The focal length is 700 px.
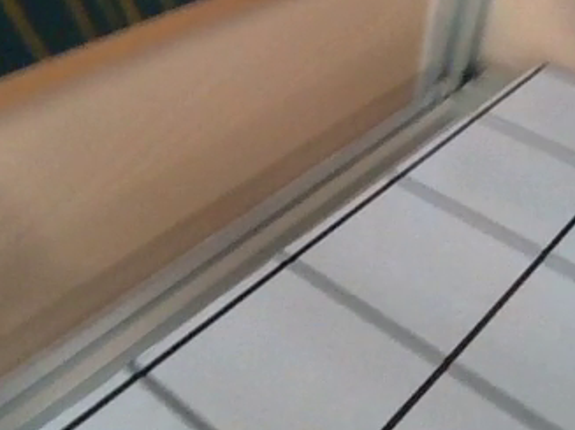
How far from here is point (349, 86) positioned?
49.0 centimetres

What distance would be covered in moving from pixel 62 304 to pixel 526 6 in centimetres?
39.9

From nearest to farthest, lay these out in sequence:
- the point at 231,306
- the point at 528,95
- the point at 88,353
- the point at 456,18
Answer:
the point at 88,353, the point at 231,306, the point at 528,95, the point at 456,18

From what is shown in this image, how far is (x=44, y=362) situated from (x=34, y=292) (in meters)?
0.044

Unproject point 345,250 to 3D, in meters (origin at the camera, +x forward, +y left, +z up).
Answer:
(0.377, -0.032, -0.019)

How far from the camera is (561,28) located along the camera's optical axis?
517 millimetres

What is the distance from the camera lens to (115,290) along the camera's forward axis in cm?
39.1

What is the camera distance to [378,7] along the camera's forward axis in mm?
479

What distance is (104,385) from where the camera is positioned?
0.308 m

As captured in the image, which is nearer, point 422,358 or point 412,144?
point 422,358

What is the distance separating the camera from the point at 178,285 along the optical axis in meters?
0.359

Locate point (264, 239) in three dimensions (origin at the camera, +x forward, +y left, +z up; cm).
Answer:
(38.3, 1.2, -1.4)

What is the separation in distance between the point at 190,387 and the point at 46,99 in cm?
14.1

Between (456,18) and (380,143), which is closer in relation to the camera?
(380,143)

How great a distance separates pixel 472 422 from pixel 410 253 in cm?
10.7

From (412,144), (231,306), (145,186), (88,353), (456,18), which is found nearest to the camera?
(88,353)

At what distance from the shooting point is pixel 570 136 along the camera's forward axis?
1.532 ft

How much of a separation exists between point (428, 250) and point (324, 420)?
0.124 metres

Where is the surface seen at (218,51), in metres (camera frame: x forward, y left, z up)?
(0.378, 0.036, 0.087)

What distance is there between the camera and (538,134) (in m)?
0.468

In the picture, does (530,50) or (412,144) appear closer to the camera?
(412,144)

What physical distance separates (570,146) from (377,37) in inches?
6.02

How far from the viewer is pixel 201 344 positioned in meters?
0.326
